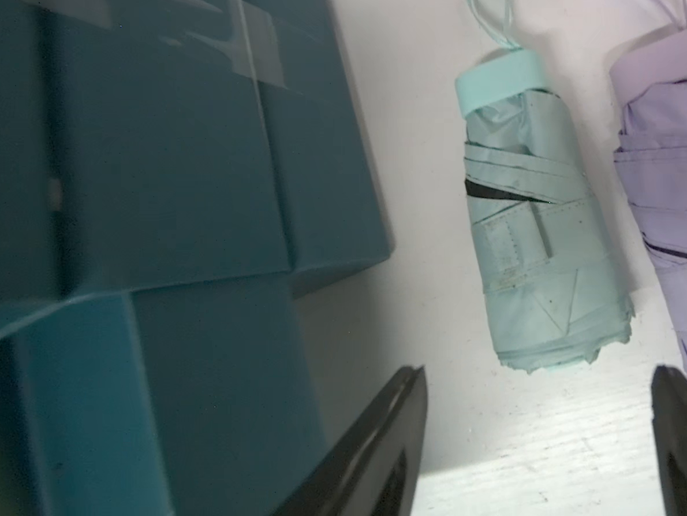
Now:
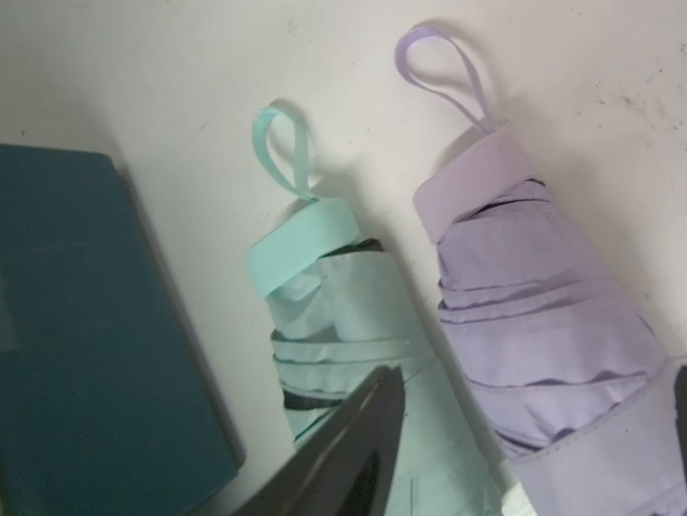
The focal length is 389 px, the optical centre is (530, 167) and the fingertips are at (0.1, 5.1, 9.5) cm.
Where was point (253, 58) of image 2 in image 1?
out of view
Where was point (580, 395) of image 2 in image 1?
out of view
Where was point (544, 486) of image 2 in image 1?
out of view
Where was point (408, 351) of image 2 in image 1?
[584, 179]
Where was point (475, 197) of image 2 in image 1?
[674, 72]
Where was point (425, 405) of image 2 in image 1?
[592, 222]
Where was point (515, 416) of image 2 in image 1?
[683, 233]
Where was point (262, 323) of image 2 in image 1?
[438, 143]
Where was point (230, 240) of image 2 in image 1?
[418, 73]
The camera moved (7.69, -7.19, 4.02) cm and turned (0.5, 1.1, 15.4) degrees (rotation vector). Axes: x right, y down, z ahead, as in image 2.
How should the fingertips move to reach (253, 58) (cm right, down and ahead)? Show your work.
Same point in image 1: out of view, so can't triangulate
Depth ≈ 22.6 cm
Right of the camera ≈ -16.2 cm
Down from the camera ≈ -5.9 cm
Offset = (right, down, depth) - fingertips = (-16.2, -5.9, 22.6) - (0.1, 5.1, 9.5) = (-16.3, -11.0, 13.1) cm
Between the fingers? no
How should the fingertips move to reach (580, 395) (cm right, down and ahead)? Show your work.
Same point in image 1: out of view, so can't triangulate
Depth ≈ 13.2 cm
Right of the camera ≈ 1.7 cm
Down from the camera ≈ 7.2 cm
Offset = (right, down, depth) - fingertips = (1.7, 7.2, 13.2) - (0.1, 5.1, 9.5) = (1.6, 2.1, 3.7) cm
Between the fingers? no
